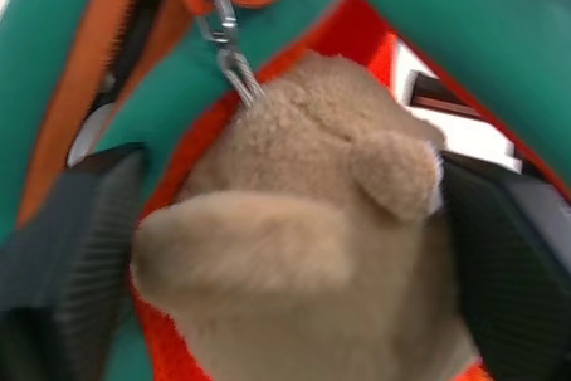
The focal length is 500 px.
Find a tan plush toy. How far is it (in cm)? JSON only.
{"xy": [316, 243], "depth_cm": 7.8}
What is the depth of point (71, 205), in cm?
7.1
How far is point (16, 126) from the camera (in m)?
0.13
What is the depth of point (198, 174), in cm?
10.0
